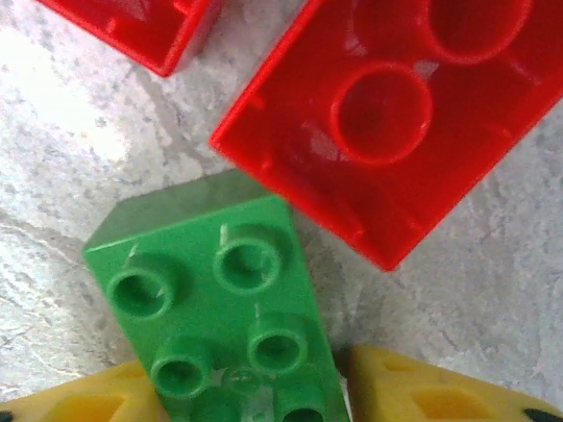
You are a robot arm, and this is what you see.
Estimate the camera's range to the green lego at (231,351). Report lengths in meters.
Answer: ~0.069 m.
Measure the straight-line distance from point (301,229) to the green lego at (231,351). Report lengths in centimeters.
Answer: ~2.7 cm.
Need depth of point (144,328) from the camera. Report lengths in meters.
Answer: ~0.066 m.
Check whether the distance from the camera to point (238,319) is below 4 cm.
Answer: Nope.
